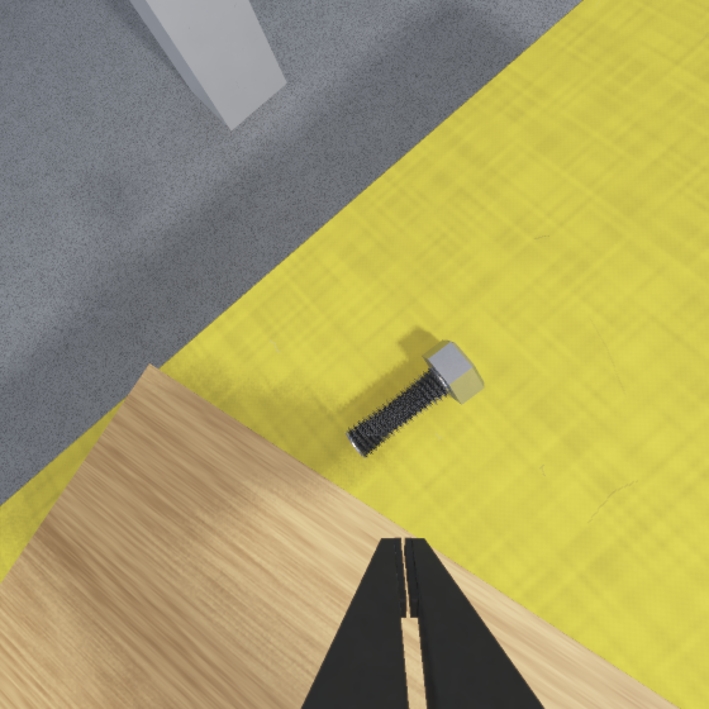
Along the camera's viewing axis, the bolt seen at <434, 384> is 9 inches out.
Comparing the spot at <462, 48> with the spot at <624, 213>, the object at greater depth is the spot at <462, 48>.
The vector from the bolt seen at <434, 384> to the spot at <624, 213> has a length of 5 inches.
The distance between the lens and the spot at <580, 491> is 9 inches.
